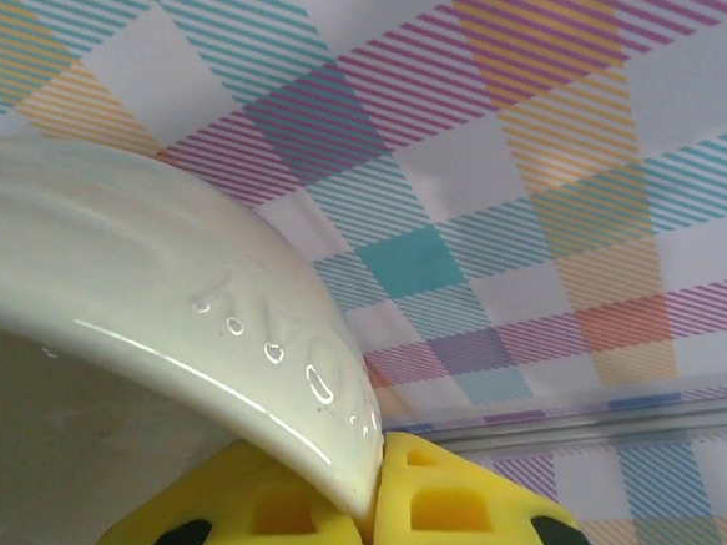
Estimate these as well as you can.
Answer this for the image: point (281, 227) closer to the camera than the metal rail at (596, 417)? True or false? true
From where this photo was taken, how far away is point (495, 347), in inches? 23.5 in
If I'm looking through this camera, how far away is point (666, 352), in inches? 22.2 in
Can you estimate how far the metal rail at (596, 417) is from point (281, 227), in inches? 20.3 in
